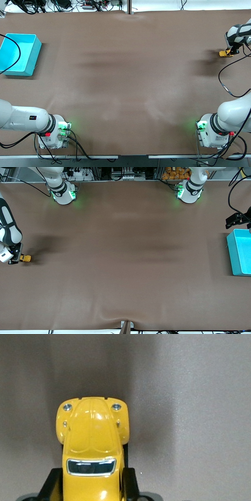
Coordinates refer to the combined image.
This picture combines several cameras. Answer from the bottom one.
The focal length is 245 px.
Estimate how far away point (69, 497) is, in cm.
13.4
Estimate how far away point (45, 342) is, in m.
0.162
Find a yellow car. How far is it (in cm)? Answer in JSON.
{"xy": [90, 472], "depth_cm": 13.2}
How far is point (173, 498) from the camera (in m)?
0.175
